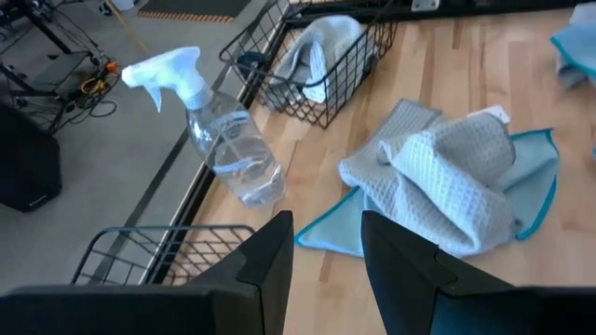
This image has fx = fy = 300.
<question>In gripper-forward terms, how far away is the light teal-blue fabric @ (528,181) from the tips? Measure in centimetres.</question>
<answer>24.8 centimetres</answer>
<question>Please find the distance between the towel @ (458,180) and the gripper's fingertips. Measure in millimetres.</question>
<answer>237 millimetres</answer>
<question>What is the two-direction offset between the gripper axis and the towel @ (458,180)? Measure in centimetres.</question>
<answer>right: 14.5 centimetres, then down: 5.5 centimetres</answer>
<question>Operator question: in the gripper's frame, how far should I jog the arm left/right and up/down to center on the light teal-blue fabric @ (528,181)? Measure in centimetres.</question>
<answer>right: 27.2 centimetres, then down: 8.4 centimetres</answer>
